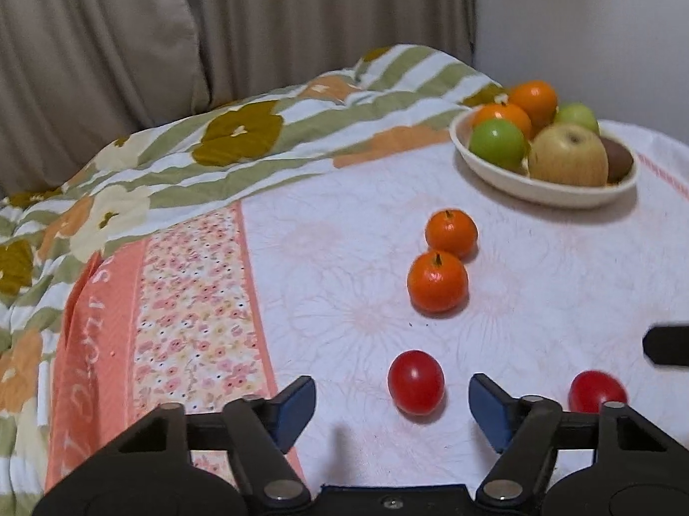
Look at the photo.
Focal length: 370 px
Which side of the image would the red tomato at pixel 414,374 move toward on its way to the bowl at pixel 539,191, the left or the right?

Right

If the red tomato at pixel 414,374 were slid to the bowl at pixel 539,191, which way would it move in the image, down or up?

Up

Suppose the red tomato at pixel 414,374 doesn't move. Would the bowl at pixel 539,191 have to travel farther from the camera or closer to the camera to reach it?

Closer

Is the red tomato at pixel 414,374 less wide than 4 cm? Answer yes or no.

Yes

